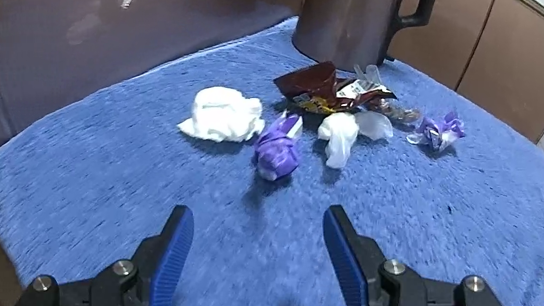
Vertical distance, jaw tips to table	6.1 centimeters
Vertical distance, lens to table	17.0 centimeters
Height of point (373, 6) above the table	10.2 centimeters
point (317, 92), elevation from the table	3.8 centimeters
